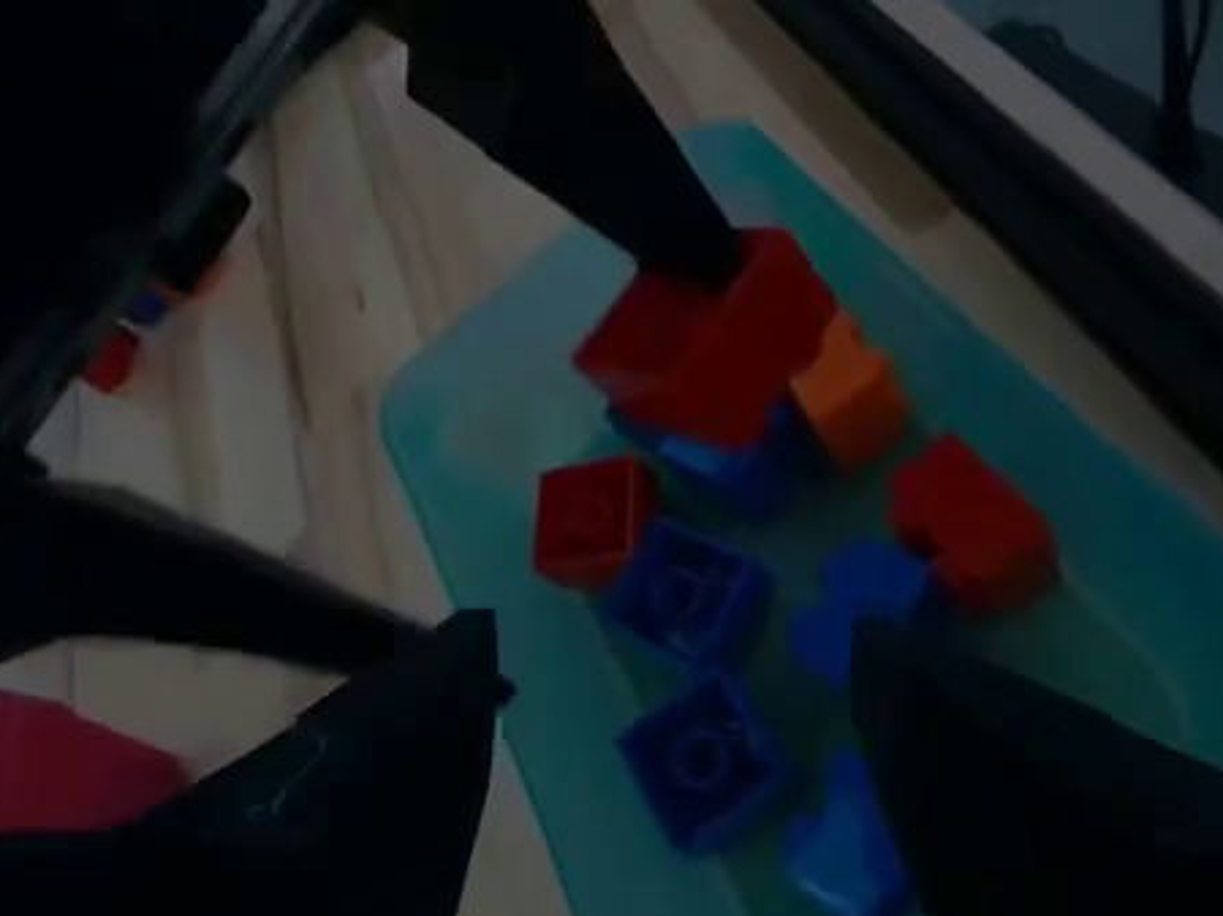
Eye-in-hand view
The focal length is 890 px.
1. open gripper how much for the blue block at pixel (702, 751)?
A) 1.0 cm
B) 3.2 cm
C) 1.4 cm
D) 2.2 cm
B
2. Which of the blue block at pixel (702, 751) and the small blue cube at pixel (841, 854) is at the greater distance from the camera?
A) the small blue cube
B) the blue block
B
